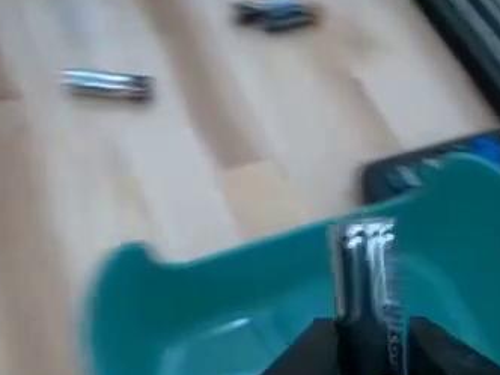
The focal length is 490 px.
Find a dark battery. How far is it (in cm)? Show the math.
Position in the image: (368, 338)
Opposite edges: (339, 338), (406, 333)
Size in pixels = sqrt((406 - 339)**2 + (338 - 333)**2) = 67 px
Physical size ~ 1.4 cm
Distance from the camera = focal length * physical size / size in pixels = 490 * 1.4 / 67 = 10.2 cm
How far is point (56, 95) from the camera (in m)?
0.299
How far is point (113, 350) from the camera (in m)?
0.185
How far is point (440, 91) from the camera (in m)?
0.378
